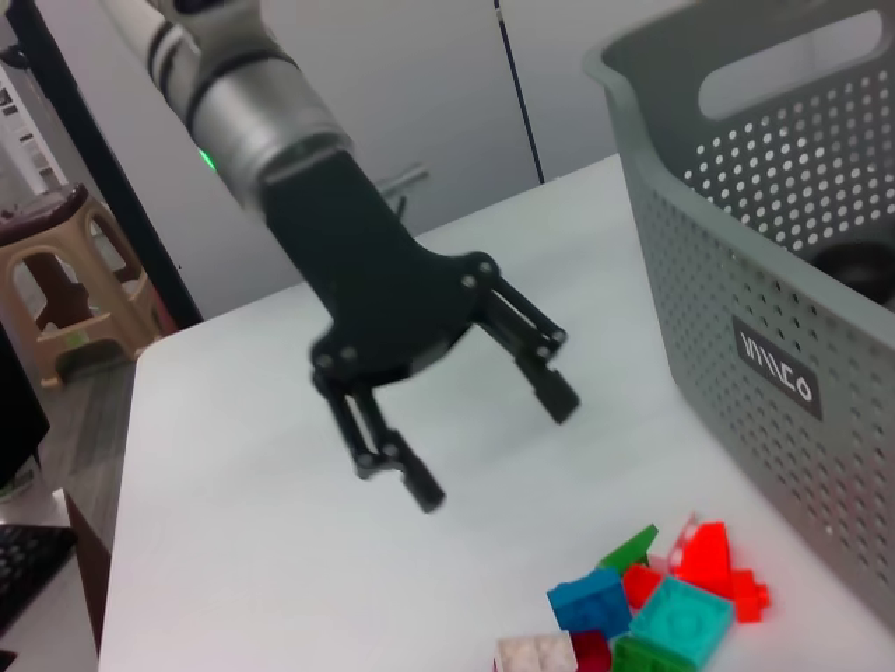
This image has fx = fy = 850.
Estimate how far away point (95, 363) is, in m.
2.60
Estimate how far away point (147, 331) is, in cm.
248.6
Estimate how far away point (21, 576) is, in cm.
84.5
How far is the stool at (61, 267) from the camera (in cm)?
236.5
